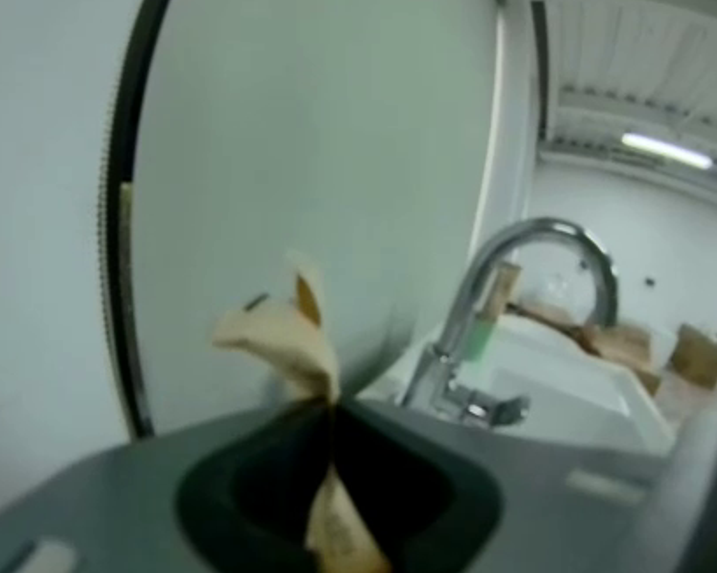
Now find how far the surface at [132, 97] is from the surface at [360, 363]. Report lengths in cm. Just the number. 59.0
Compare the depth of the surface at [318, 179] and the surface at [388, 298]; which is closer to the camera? surface at [318, 179]
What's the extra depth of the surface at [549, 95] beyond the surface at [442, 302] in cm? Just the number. 88.0
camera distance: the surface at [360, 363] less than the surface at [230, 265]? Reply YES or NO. NO.
